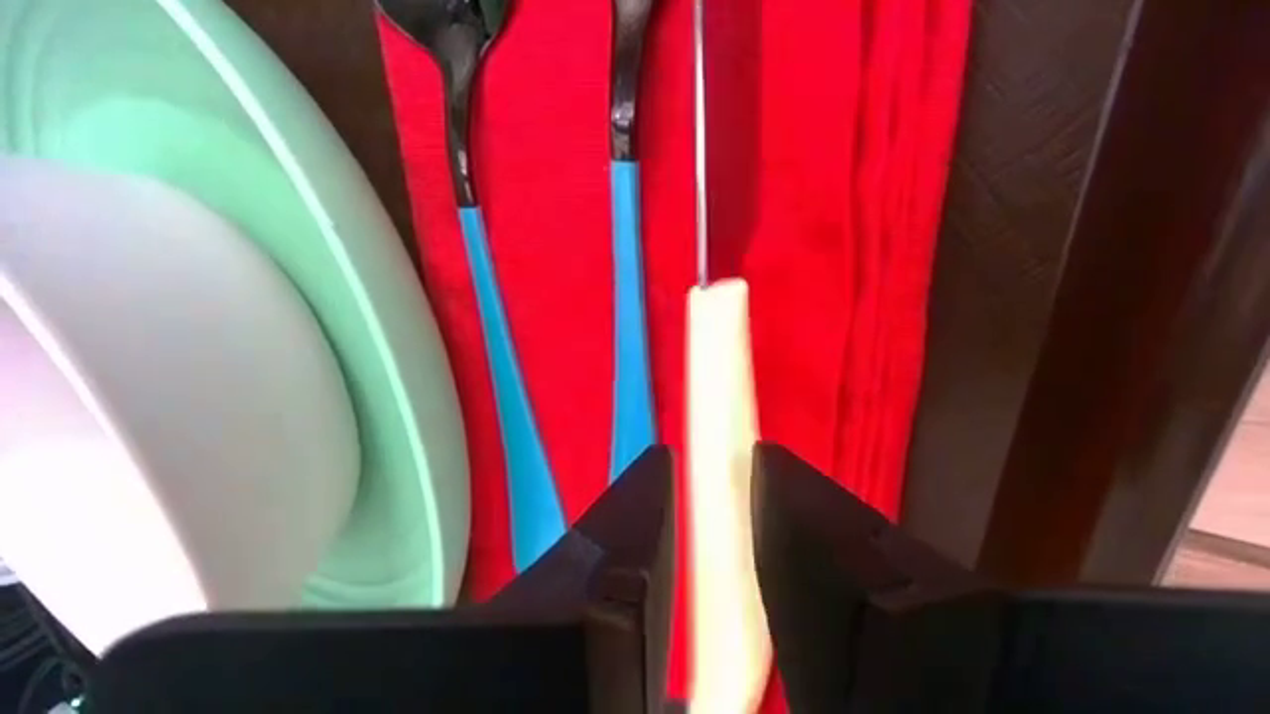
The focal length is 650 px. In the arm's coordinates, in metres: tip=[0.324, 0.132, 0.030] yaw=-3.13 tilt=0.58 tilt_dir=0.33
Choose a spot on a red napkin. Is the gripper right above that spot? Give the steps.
Red napkin: pixel (836, 70)
Where the gripper would land: (759, 406)
Gap right in the image ≈ 0.003 m
Gap up in the image ≈ 0.060 m
Image right, in the arm's axes = (cos(yaw), sin(yaw)) = (cos(-3.13), sin(-3.13)) = (-1.000, -0.012)
Image up, in the arm's axes = (-sin(yaw), cos(yaw)) = (0.012, -1.000)
Move = gap right · image right + gap up · image up = 0.003 · (-1.000, -0.012) + 0.060 · (0.012, -1.000) = (-0.002, -0.060) m
New position = tip + move = (0.324, 0.132) + (-0.002, -0.060) = (0.322, 0.072) m
Length of the move = √((-0.002)² + (-0.060)²) = 0.060 m
Lined up (within 0.02 m)? 0.060 ≥ 0.02, so no
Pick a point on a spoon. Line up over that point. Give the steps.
Spoon: pixel (451, 42)
Where the gripper would land: (759, 406)
Gap right in the image ≈ -0.075 m
Gap up in the image ≈ 0.061 m
Image right, in the arm's axes = (cos(yaw), sin(yaw)) = (cos(-3.13), sin(-3.13)) = (-1.000, -0.012)
Image up, in the arm's axes = (-sin(yaw), cos(yaw)) = (0.012, -1.000)
Move = gap right · image right + gap up · image up = -0.075 · (-1.000, -0.012) + 0.061 · (0.012, -1.000) = (0.076, -0.060) m
New position = tip + move = (0.324, 0.132) + (0.076, -0.060) = (0.400, 0.072) m
Length of the move = √(0.076² + (-0.060)²) = 0.097 m
Lined up before moving (within 0.02 m)? 0.097 ≥ 0.02, so no
